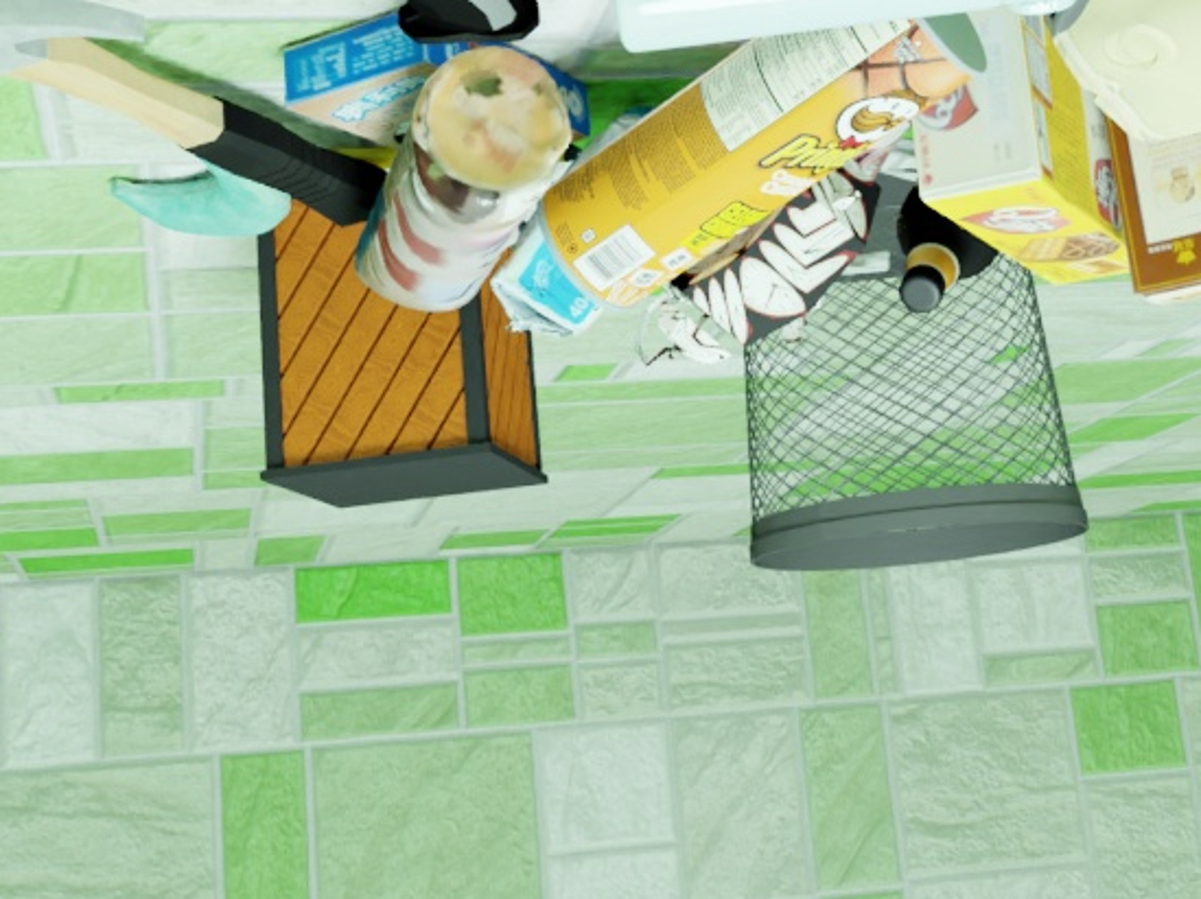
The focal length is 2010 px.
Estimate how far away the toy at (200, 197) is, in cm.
115.1
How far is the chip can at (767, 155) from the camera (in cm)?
95.2
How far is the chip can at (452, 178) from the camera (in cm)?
100.5
